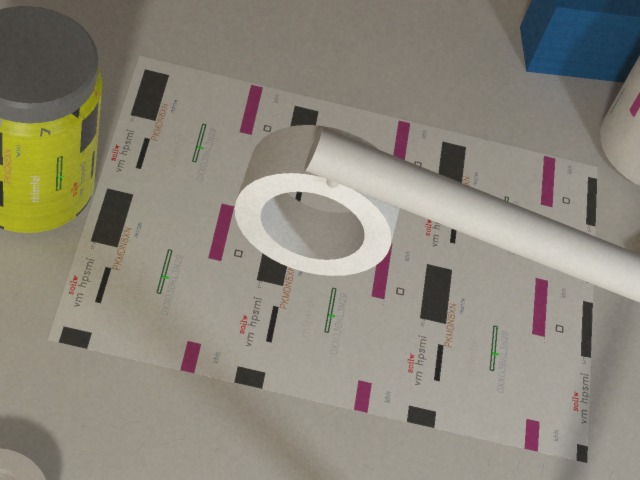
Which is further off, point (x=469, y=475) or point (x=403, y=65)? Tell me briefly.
Point (x=403, y=65) is farther.
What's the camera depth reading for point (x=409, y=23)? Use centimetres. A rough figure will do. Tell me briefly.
That's 88 cm.
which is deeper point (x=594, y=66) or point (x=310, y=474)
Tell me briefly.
I think point (x=594, y=66).
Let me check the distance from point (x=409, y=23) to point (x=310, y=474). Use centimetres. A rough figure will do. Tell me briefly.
I get 34 cm.
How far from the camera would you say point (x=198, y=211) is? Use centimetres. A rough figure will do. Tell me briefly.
The camera is 76 cm from point (x=198, y=211).
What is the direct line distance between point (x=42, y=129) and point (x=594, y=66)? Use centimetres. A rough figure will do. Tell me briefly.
Estimated: 39 cm.
